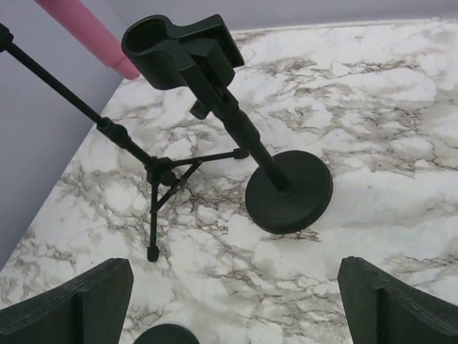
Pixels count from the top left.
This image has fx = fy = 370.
Q: To grab the pink shaft at pixel (64, 7), should the operator jog the gripper to the right or left, as seen in the camera image?
A: left
Q: To separate the pink shaft at pixel (64, 7) from the gripper, is it good advice to move the pink shaft at pixel (64, 7) toward the camera image's right?
A: no
